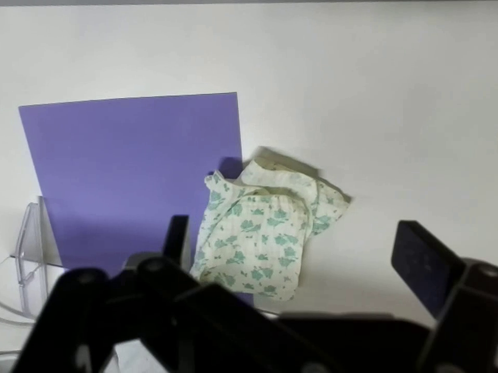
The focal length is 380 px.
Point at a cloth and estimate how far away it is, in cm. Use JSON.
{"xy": [276, 207], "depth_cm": 41.9}
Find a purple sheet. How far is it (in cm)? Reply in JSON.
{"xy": [127, 152], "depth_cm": 45.2}
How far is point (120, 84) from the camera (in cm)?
42.4
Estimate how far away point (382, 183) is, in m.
0.429
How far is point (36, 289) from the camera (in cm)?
53.2
